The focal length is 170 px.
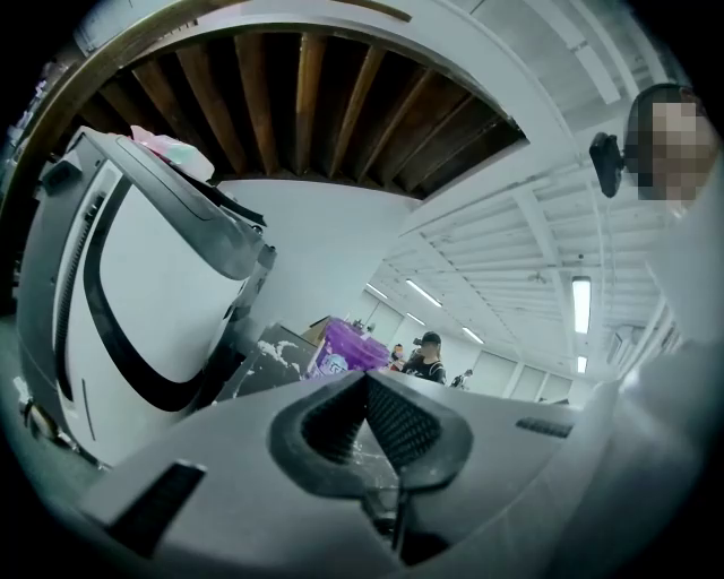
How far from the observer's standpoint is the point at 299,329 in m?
1.621

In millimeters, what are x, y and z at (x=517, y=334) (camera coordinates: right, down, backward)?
(3772, 1129, -3218)

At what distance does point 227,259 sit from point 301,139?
1155mm

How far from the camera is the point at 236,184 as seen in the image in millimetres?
1195

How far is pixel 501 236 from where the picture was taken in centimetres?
162.9

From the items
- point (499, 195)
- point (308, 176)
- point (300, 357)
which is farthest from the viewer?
point (308, 176)

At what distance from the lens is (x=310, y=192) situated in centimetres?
142.6

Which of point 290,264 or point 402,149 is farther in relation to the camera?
point 290,264

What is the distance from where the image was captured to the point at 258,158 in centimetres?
104.1

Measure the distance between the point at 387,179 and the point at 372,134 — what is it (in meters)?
0.575

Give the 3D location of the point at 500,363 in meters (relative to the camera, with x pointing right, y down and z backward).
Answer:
(4.564, 2.507, -4.440)

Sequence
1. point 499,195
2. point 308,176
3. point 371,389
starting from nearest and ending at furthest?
1. point 371,389
2. point 499,195
3. point 308,176

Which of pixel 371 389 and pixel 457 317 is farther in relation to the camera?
pixel 457 317

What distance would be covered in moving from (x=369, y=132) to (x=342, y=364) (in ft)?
4.513

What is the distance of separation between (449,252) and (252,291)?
2669 mm

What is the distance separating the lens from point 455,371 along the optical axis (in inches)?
206.61

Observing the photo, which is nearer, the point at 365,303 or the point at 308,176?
the point at 308,176

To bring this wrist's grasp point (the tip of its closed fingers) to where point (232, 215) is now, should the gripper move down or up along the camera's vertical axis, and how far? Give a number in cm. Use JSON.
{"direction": "up", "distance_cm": 25.4}

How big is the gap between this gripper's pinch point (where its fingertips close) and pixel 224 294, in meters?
0.403

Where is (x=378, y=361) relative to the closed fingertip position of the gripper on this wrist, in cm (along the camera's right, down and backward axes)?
(2.6, 10.2, -23.2)

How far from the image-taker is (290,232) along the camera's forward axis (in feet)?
4.718

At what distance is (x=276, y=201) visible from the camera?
4.415ft

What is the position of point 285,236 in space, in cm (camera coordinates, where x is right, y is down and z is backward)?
(-69.3, -46.2, -143.2)

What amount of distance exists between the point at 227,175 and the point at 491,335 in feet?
20.894

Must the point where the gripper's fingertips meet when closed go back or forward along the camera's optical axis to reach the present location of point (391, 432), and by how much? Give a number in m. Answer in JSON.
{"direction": "back", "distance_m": 0.035}

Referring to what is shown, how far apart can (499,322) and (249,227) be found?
15.473 feet

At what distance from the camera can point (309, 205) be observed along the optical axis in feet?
4.747
